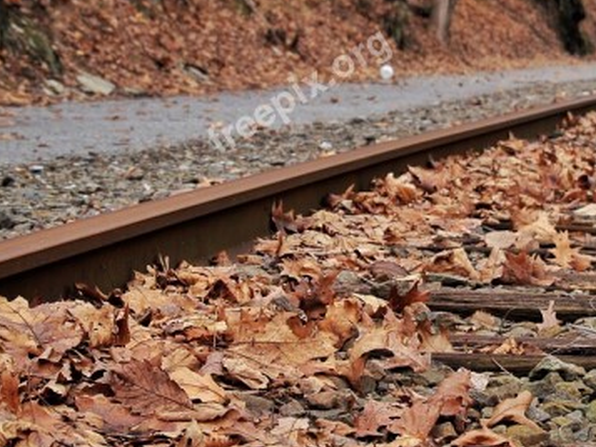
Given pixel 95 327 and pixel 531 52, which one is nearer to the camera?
pixel 95 327

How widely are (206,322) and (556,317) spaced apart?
1.17m

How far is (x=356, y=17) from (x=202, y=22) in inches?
236

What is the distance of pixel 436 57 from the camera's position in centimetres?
2214

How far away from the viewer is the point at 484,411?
2.66 meters

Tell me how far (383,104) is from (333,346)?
912 centimetres

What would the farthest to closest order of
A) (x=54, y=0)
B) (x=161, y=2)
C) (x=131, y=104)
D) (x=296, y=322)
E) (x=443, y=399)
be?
(x=161, y=2)
(x=54, y=0)
(x=131, y=104)
(x=296, y=322)
(x=443, y=399)

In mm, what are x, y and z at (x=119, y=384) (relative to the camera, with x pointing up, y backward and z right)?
(-403, -2669, -448)

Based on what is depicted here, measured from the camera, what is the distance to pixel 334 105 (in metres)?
11.7

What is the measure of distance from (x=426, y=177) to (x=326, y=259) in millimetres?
1845

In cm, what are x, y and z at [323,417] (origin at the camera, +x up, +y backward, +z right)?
(-49, -264, 6)

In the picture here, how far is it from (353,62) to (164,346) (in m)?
16.1

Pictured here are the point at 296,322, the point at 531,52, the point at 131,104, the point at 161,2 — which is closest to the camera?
the point at 296,322

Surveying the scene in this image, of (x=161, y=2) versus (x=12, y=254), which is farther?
(x=161, y=2)

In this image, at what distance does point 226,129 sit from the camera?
880cm

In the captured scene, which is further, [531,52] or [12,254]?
[531,52]

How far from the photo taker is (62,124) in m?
8.77

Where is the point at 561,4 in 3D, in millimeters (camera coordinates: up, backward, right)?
(7565, -35019, 9102)

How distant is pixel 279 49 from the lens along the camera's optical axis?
55.4 feet

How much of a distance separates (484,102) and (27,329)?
10.1 meters

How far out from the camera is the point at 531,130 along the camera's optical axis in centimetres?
836

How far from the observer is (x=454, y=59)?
74.6 ft

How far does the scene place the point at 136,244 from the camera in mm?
3798
